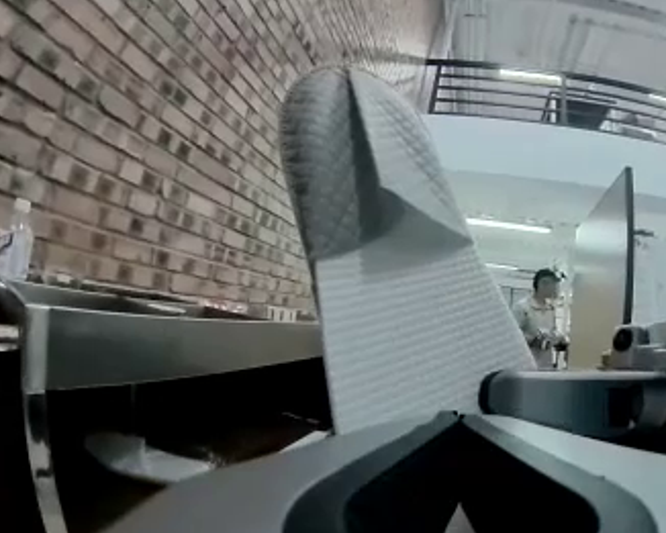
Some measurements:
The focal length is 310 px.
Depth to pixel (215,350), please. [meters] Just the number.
0.467

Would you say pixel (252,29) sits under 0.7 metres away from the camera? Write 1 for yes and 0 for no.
0

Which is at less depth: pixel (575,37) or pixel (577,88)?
pixel (577,88)

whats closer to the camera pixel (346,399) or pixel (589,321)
pixel (346,399)

